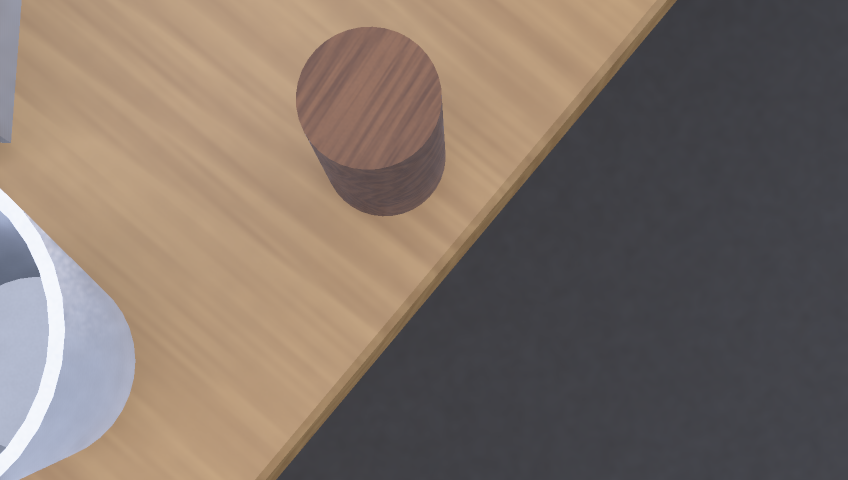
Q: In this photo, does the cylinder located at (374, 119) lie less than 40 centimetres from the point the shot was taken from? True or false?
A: True.
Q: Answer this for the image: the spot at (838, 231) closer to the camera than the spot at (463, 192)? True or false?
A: False.
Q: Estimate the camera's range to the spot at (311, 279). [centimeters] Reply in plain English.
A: In camera coordinates, the spot at (311, 279) has a depth of 38.0 centimetres.
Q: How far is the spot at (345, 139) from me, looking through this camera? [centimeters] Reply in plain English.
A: The z-distance from the camera to the spot at (345, 139) is 31.6 centimetres.
